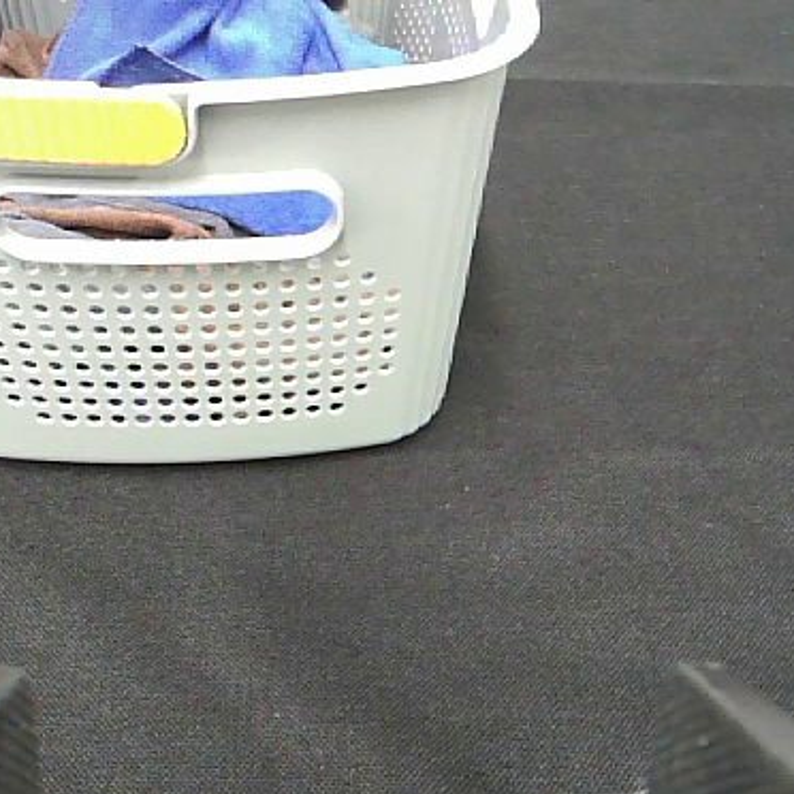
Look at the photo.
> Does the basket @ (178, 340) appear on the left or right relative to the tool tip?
To center on the basket @ (178, 340), the arm must translate left.
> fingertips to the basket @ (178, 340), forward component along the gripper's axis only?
The axial distance from the jaws to the basket @ (178, 340) is 11.7 in.
